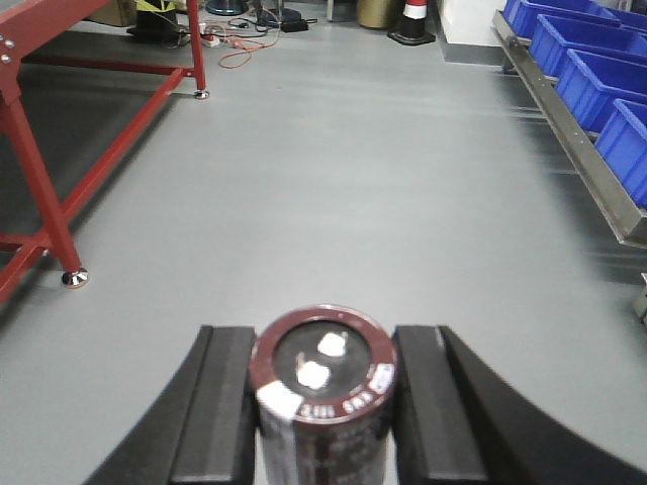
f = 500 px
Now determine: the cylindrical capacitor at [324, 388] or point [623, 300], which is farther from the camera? point [623, 300]
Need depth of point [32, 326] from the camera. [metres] 1.43
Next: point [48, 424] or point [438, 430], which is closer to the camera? point [438, 430]
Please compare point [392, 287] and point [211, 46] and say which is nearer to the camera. point [392, 287]
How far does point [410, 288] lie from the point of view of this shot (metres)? 1.61
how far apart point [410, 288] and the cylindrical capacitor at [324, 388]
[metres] 1.54
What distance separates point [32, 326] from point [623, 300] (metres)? 1.79
